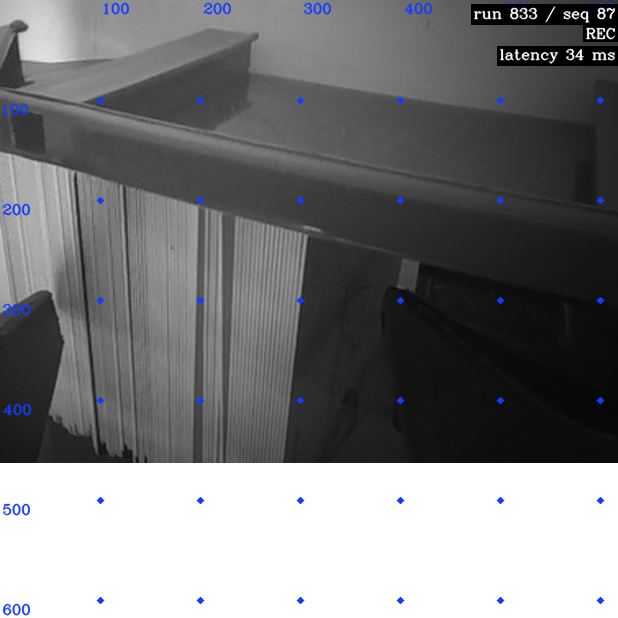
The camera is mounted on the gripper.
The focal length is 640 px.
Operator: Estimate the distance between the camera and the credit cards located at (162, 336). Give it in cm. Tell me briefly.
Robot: That's 12.8 cm.
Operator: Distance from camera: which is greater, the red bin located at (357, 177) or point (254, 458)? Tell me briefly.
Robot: Point (254, 458), it's more distant.
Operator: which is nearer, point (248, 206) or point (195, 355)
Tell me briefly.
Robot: Point (248, 206) is the nearer one.
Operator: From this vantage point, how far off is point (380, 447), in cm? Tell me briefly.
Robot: I'd say 17.9 cm.
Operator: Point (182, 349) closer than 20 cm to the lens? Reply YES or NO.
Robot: YES
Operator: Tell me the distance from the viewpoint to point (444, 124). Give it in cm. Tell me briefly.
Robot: Close to 13.2 cm.
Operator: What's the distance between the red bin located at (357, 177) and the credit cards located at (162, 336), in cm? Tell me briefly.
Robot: Roughly 6.8 cm.
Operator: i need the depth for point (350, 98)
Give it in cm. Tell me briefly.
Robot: I'd say 14.6 cm.
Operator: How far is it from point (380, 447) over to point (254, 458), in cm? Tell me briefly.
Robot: Roughly 5.3 cm.
